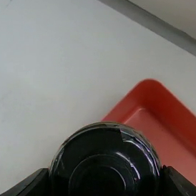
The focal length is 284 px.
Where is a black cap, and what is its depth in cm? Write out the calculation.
Location: (105, 180)
Edges: (51, 182), (160, 179)
Apparent span = √((160 - 51)² + (182 - 179)²) = 109 px
Real span ≈ 5.2 cm
Depth = focal length · real span / apparent span = 284 · 5.2 / 109 = 13.5 cm
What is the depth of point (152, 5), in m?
0.347
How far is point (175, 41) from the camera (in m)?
0.348
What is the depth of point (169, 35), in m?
0.350
